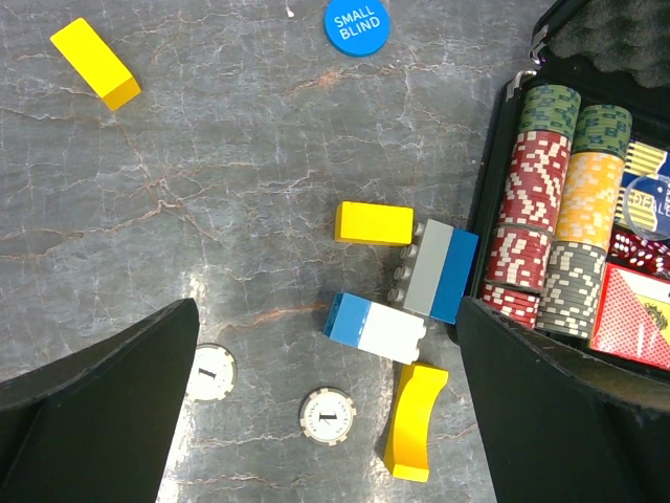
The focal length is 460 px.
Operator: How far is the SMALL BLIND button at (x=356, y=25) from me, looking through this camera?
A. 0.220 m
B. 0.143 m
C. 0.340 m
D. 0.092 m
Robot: C.
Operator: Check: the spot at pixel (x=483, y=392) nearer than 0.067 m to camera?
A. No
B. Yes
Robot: A.
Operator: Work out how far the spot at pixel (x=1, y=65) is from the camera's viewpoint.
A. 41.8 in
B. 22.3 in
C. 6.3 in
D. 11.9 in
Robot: D.
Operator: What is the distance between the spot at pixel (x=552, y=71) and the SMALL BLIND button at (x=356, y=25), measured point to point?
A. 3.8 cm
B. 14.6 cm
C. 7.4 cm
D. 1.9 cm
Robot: B.
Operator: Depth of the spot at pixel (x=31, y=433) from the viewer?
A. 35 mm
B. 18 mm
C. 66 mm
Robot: C.
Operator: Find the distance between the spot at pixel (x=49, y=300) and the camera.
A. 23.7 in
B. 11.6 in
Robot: B.
